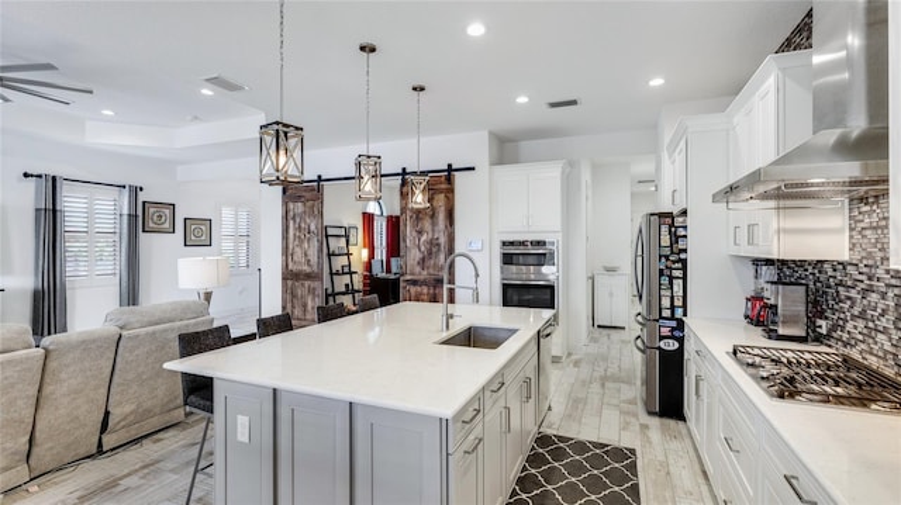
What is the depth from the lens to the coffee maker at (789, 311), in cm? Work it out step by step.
Opposite edges: (785, 281), (785, 340)
Real size across the line of sight ≈ 34.6 cm
Apparent size = 340 - 281 = 59 px
Focal length ≈ 420 px
Distance = focal length * real size / apparent size = 420 * 34.6 / 59 = 246.3 cm
